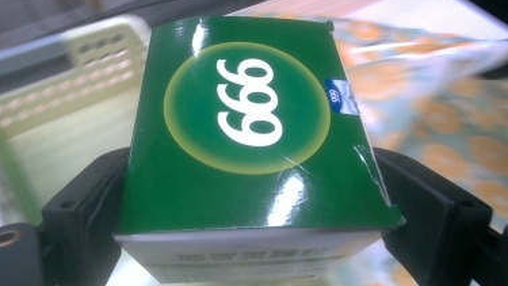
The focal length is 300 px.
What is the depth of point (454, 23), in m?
0.453
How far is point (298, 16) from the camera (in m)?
0.461
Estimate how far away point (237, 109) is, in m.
0.081
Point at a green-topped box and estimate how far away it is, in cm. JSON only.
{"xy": [255, 201], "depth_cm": 6.8}
